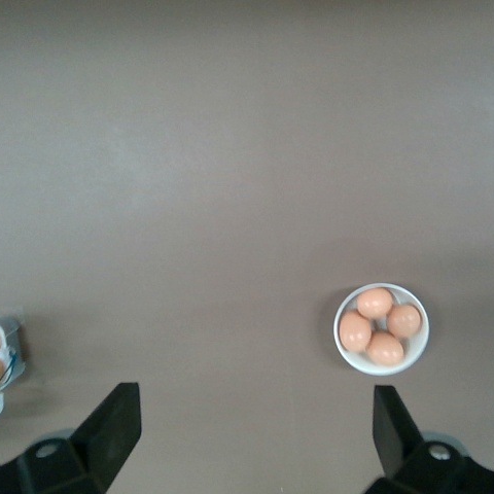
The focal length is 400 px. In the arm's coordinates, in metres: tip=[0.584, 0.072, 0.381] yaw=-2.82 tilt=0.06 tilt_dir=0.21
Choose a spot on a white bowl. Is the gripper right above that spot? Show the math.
White bowl: at (415, 353)
Where the gripper would land: (292, 261)
Error right in the image ≈ 0.157 m
Error up in the image ≈ -0.114 m
Image right, in the arm's axes = (cos(yaw), sin(yaw)) = (cos(-2.82), sin(-2.82)) = (-0.949, -0.316)
Image up, in the arm's axes = (-sin(yaw), cos(yaw)) = (0.316, -0.949)
Move = error right × image right + error up × image up = 0.157 × (-0.949, -0.316) + (-0.114) × (0.316, -0.949) = (-0.185, 0.059) m
Goal = tip + move = (0.584, 0.072) + (-0.185, 0.059) = (0.399, 0.131) m
Length of the move = √((-0.185)² + 0.059²) = 0.194 m
Lined up (within 0.02 m)? 0.194 ≥ 0.02, so no
